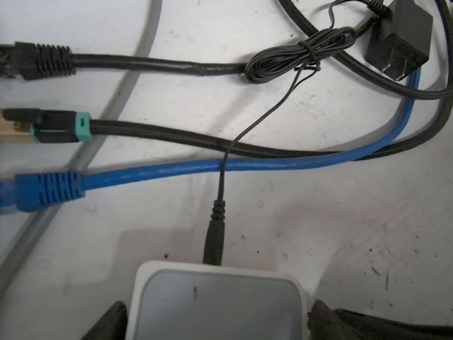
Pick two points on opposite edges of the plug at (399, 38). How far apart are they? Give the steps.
Real size ~ 4.8 cm
Edges: (376, 22), (428, 59)
Size in pixels = sqrt((428 - 376)**2 + (59 - 22)**2) = 64 px
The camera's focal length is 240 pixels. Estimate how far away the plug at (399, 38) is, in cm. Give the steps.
Distance = focal length * real size / size in pixels = 240 * 4.8 / 64 = 18.0 cm
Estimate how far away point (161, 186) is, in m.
0.119
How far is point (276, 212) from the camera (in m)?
0.132
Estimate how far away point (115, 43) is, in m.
0.134
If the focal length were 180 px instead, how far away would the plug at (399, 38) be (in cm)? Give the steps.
Distance = focal length * real size / size in pixels = 180 * 4.8 / 64 = 13.5 cm
